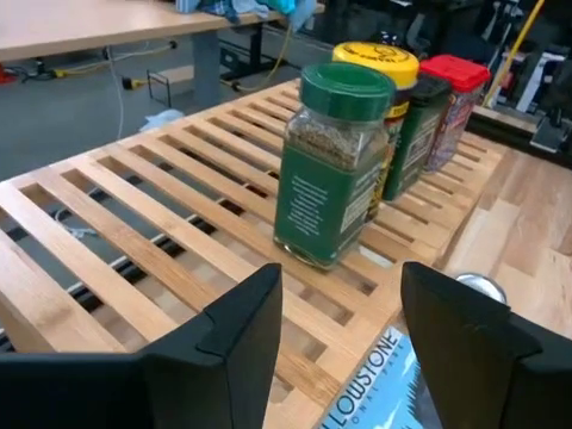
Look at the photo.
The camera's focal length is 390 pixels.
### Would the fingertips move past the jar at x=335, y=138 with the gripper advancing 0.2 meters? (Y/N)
Y

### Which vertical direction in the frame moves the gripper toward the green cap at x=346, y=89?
up

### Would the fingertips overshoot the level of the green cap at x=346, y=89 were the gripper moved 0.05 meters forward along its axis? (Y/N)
N

